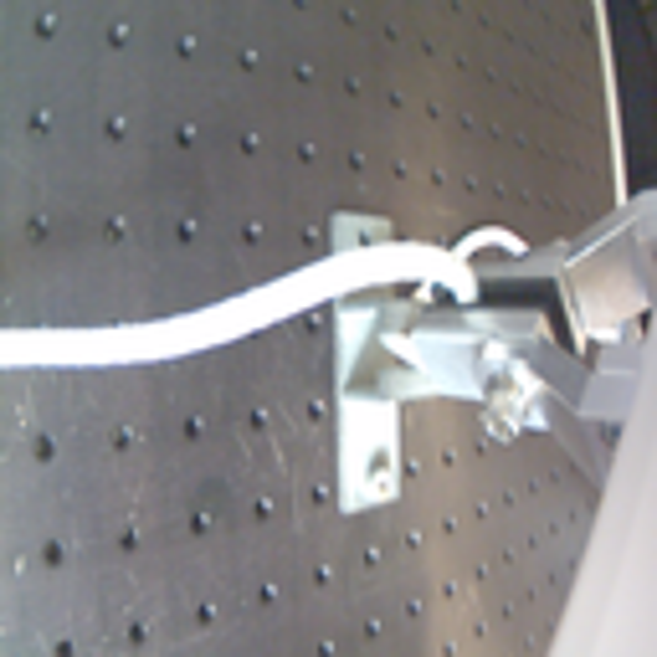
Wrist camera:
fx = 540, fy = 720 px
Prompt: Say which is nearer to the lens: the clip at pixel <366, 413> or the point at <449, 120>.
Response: The clip at pixel <366, 413>

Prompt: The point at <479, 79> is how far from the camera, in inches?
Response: Roughly 10.5 inches

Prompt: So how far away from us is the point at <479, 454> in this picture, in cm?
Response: Roughly 25.6 centimeters

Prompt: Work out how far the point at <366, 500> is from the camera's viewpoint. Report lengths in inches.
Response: Roughly 8.2 inches

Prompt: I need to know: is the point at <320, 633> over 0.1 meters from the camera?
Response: Yes

